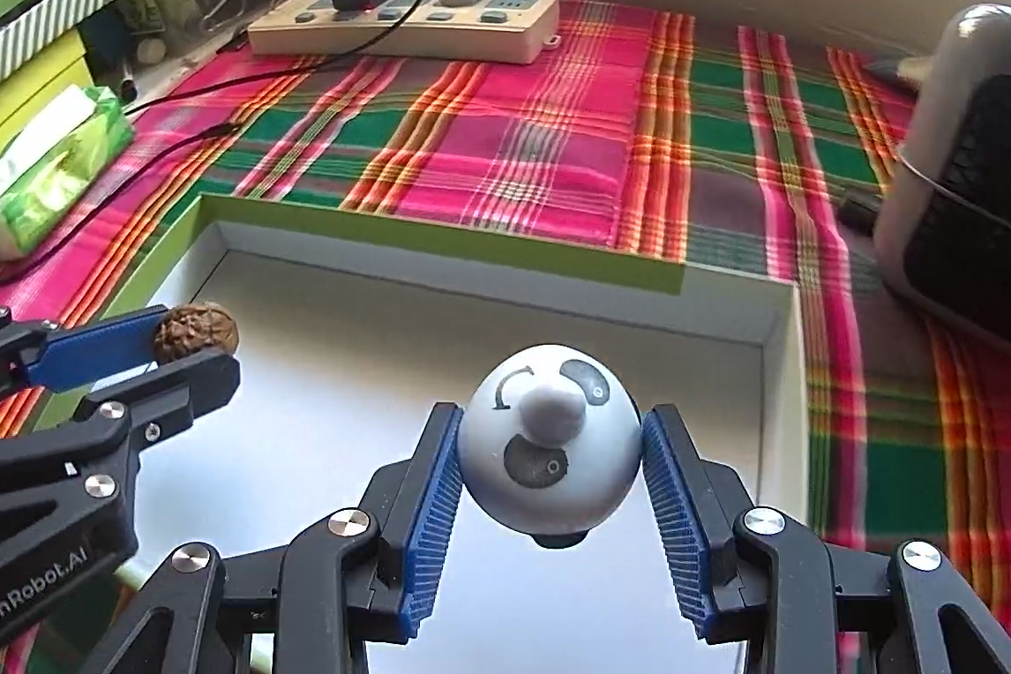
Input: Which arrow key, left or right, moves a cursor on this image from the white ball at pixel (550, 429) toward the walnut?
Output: Left.
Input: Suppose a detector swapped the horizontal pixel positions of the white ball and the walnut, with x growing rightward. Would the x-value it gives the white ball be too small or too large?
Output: Too small.
